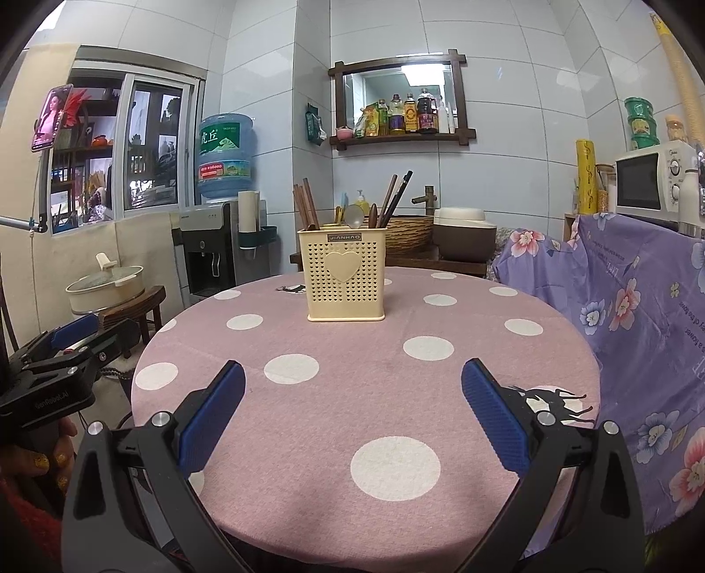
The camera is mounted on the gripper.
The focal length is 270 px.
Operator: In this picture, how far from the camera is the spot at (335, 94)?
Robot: 127.9 cm
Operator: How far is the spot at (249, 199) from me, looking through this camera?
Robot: 97.1 cm
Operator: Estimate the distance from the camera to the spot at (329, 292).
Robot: 45.2 cm
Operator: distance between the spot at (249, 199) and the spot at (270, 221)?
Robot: 24.6 cm
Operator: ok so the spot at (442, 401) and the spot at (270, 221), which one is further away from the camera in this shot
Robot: the spot at (270, 221)
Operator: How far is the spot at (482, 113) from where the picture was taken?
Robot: 107.2 cm
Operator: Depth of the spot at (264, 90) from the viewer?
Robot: 103.1 cm
